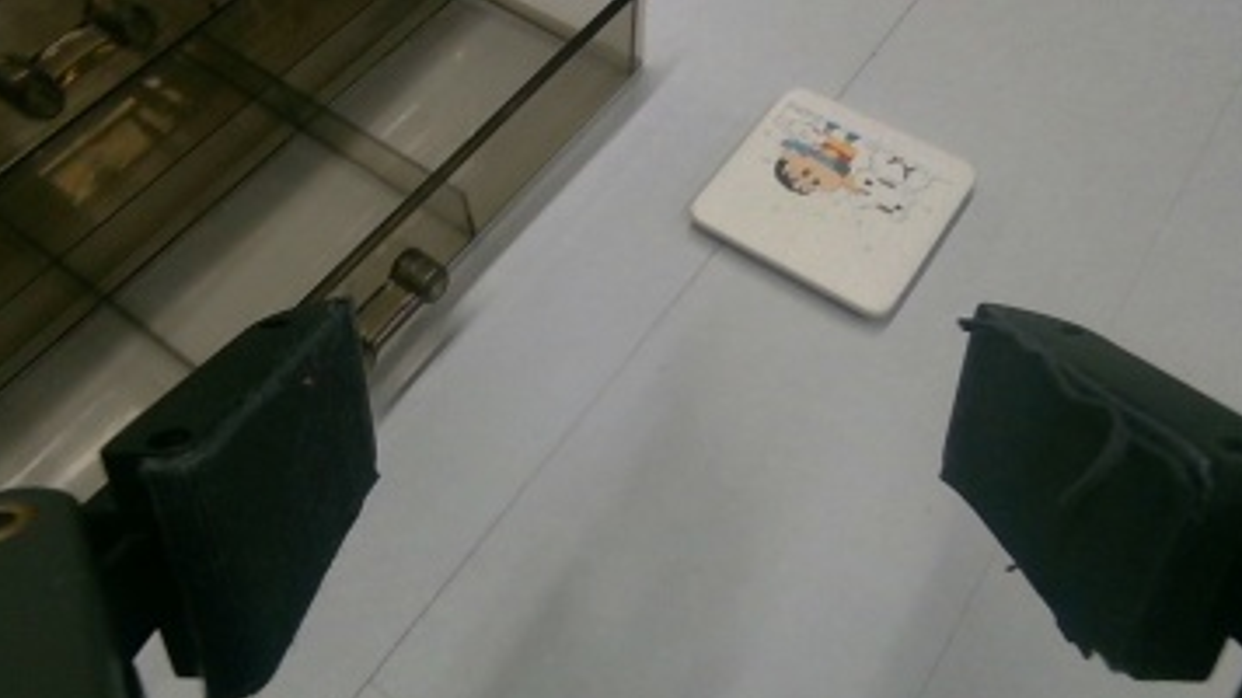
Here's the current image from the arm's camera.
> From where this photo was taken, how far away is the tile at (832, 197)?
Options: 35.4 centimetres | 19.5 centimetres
19.5 centimetres
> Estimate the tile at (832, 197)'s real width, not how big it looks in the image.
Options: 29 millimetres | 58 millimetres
58 millimetres
